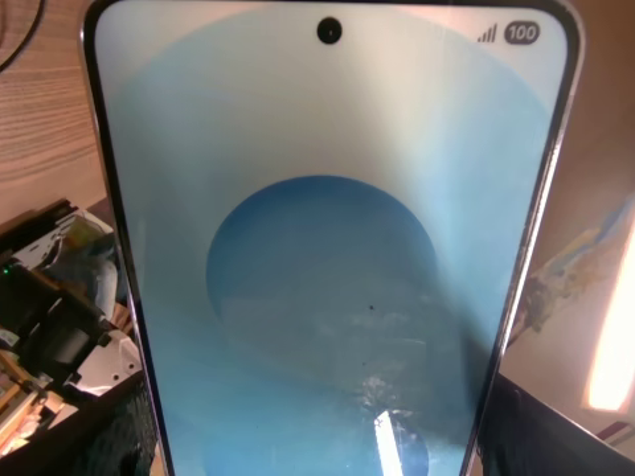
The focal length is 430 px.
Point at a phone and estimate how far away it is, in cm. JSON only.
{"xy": [330, 132], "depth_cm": 6.5}
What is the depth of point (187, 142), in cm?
6.6
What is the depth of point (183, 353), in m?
0.08
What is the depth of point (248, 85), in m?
0.06
